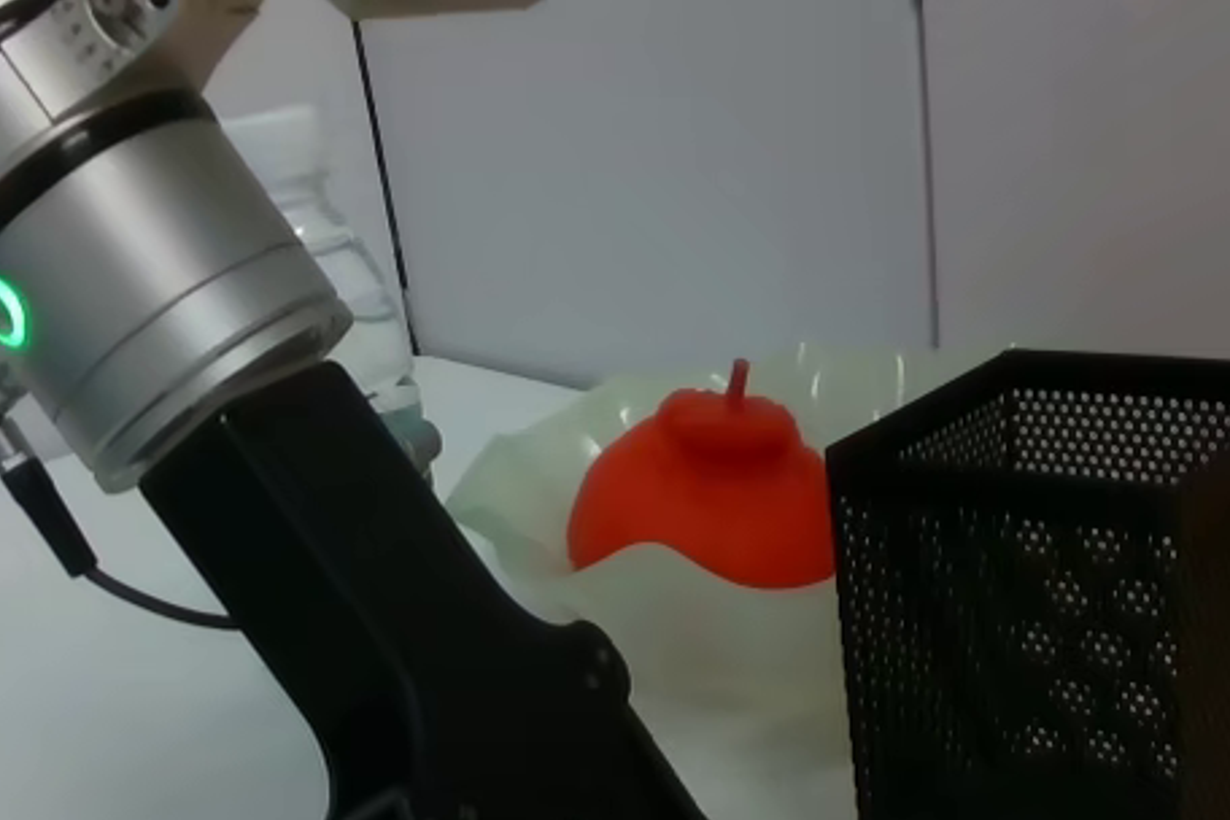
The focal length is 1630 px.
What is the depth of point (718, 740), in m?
0.46
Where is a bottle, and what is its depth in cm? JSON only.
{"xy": [284, 149], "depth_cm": 45.7}
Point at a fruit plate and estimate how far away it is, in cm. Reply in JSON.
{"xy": [697, 635], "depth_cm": 44.9}
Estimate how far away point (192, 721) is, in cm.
53.2
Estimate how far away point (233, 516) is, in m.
0.26
